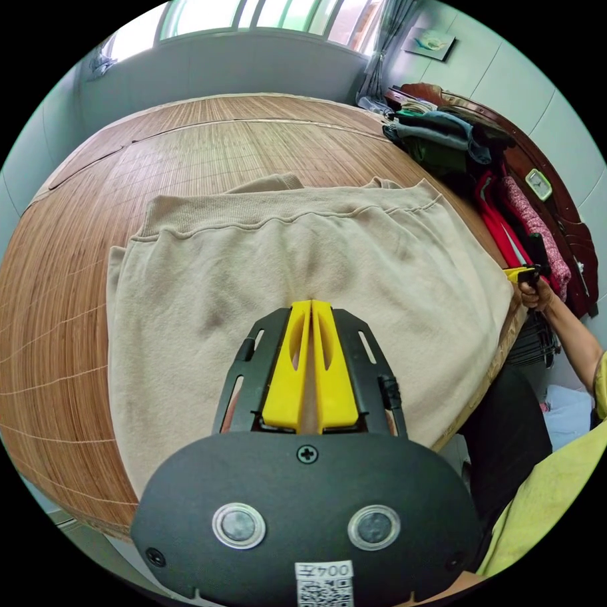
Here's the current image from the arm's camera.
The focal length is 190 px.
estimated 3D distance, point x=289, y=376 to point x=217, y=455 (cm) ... 4
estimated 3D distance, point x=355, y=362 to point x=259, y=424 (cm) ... 5
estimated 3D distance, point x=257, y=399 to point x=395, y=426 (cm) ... 5
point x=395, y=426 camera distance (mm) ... 58
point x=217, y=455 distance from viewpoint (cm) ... 4
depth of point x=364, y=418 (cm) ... 6
